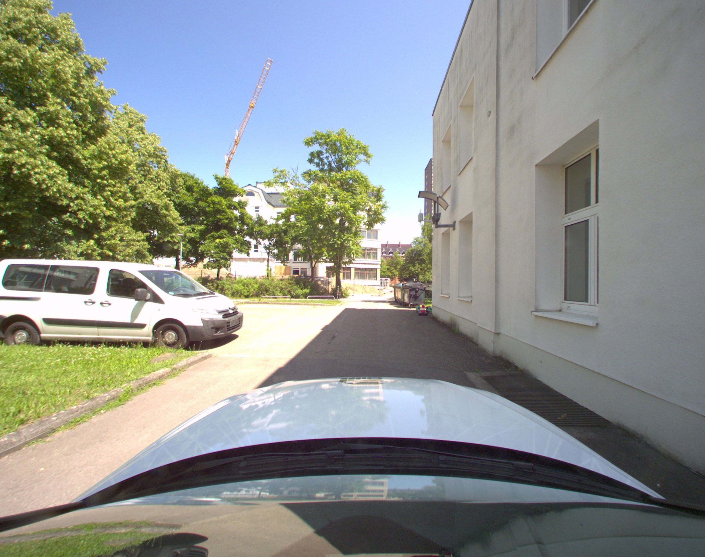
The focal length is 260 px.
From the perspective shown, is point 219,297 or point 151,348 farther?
point 219,297

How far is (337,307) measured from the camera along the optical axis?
1490 cm

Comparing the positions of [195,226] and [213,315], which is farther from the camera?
[195,226]

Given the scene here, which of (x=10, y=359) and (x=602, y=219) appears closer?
(x=602, y=219)

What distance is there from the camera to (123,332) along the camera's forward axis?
5495 mm

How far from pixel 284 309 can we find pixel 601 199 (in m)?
12.4

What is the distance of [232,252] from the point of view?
2132 centimetres

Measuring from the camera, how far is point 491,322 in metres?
5.33

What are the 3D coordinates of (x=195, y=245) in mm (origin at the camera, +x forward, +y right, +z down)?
(22090, -13526, -2575)

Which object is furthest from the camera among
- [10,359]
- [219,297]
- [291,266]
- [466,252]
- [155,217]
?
[291,266]

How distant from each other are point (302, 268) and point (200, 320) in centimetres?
5062

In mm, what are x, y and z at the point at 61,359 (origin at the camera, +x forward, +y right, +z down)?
(4382, -4916, 1359)

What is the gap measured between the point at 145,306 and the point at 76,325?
1.40 meters

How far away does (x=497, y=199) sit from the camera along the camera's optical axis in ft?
17.3

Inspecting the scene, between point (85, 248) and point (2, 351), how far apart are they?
28.1 ft

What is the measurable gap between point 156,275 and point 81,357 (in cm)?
309

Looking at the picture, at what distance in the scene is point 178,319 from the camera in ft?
18.1

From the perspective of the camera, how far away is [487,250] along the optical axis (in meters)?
5.52

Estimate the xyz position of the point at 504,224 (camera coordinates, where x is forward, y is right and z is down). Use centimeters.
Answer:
(505, 281, -99)

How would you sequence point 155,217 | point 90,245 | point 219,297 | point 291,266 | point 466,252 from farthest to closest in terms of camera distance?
point 291,266, point 155,217, point 90,245, point 466,252, point 219,297

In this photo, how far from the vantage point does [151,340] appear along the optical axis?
554 centimetres

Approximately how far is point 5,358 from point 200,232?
19.0m

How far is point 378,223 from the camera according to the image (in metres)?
25.4
